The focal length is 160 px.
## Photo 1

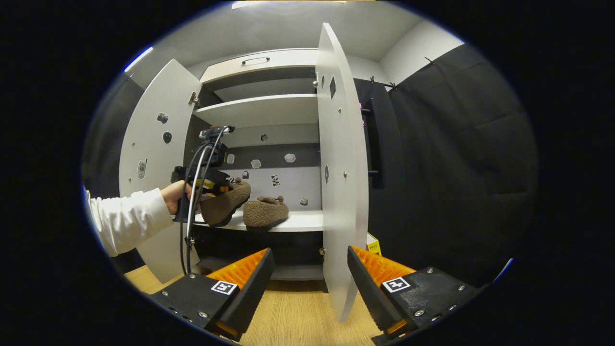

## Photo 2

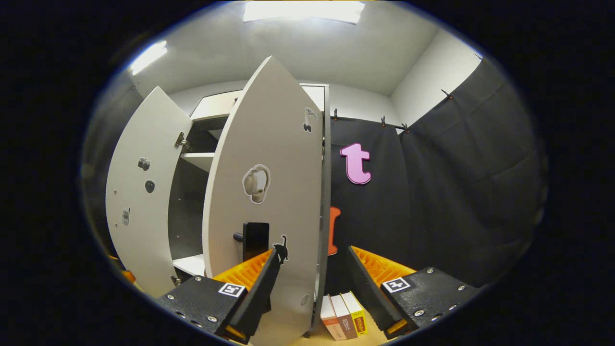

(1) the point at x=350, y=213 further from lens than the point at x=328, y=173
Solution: yep
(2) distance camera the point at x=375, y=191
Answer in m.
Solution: 0.828 m
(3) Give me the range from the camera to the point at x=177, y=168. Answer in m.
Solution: 0.400 m
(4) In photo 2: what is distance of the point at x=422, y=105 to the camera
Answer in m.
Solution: 1.168 m
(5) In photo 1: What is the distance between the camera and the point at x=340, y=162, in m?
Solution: 0.211 m
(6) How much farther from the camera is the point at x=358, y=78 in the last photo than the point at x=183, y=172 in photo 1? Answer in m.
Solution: 1.411 m
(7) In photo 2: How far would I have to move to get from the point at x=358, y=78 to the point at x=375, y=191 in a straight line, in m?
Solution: 1.894 m
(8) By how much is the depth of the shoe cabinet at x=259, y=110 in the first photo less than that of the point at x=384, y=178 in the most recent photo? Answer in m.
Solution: 0.328 m
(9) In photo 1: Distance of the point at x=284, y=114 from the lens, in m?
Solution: 0.586 m
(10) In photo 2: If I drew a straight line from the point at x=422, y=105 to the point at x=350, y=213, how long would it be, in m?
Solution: 1.572 m
